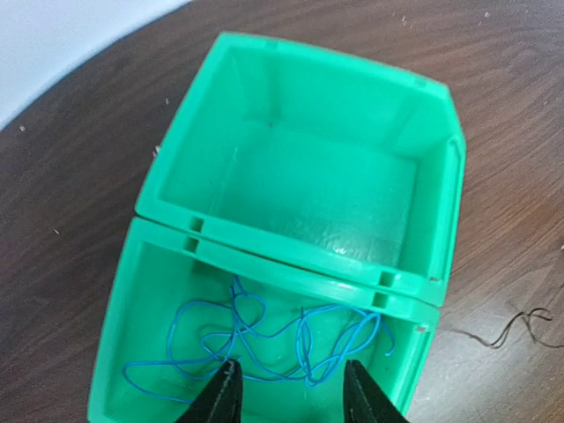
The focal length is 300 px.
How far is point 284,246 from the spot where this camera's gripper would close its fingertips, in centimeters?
5.5

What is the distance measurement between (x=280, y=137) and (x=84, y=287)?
208 mm

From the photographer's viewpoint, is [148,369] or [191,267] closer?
[148,369]

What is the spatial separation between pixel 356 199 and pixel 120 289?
6.48 inches

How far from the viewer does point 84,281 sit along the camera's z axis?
20.7 cm

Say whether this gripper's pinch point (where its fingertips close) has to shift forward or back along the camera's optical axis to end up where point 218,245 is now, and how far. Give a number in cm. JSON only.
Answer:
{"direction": "forward", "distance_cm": 3.7}

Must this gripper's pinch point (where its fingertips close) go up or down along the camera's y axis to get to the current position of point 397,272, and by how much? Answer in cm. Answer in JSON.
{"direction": "up", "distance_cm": 3.0}

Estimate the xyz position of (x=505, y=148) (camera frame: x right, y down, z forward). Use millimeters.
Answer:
(201, -67, 220)

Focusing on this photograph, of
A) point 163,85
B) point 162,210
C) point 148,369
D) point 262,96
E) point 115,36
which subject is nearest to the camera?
point 162,210

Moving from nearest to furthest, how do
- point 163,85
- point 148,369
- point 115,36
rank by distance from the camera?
1. point 148,369
2. point 163,85
3. point 115,36

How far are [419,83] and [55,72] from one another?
15.47 inches

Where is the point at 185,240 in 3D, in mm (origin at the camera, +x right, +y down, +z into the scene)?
(-48, 9, 131)

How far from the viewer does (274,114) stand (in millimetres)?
217

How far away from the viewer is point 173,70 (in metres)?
0.242

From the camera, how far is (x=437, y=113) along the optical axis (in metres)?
0.159

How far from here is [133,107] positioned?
23.6cm

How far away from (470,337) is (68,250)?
34.6 cm

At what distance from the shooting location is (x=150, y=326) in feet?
0.520

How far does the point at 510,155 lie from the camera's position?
21.9cm

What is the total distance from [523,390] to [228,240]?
0.922ft

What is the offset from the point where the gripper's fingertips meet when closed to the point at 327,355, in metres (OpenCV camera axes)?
(0.026, 0.042, 0.100)

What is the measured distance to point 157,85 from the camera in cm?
24.0

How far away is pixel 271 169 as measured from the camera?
0.714 ft

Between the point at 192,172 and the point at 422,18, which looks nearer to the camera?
the point at 192,172

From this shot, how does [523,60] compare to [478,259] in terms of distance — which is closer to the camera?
[478,259]

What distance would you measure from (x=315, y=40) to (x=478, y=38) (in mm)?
194

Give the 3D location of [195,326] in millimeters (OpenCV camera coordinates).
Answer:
(-68, 76, 197)
